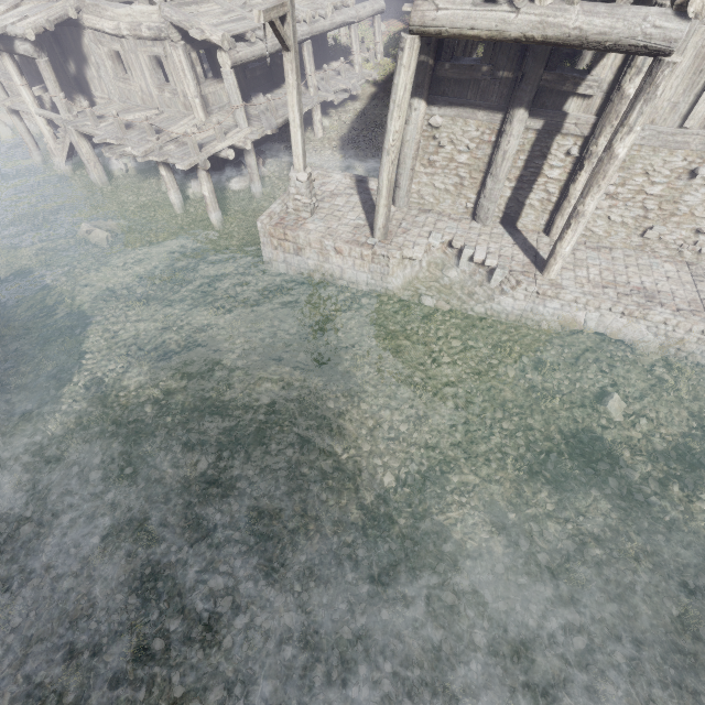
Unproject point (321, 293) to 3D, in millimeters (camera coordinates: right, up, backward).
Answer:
(-966, 1813, -10844)

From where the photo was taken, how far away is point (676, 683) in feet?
16.9

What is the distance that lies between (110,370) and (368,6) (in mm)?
19719

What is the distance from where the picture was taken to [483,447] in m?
7.58

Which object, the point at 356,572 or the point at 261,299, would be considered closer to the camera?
the point at 356,572

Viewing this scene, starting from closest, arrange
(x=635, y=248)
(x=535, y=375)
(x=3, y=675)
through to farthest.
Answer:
(x=3, y=675)
(x=535, y=375)
(x=635, y=248)

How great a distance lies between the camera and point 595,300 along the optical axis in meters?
8.64

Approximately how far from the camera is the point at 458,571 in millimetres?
6102

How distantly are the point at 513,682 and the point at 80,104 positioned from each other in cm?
2471

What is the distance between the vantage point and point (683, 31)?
18.4ft

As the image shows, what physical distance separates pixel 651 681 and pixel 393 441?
5178mm

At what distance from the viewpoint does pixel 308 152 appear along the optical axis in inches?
630

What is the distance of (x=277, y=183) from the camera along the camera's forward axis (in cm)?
1479

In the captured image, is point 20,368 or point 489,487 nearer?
point 489,487

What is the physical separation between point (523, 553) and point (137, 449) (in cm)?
796

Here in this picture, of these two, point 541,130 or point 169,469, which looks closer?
point 169,469

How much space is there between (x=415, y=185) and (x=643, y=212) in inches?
244

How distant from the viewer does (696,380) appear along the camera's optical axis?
27.9 feet

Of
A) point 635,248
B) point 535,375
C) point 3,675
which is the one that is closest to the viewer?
point 3,675

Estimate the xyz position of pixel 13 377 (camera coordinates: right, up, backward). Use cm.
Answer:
(-851, -62, -885)

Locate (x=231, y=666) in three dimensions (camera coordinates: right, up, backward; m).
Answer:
(-1.80, -4.69, -5.26)

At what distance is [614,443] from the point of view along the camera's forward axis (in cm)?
759

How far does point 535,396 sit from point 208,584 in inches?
306
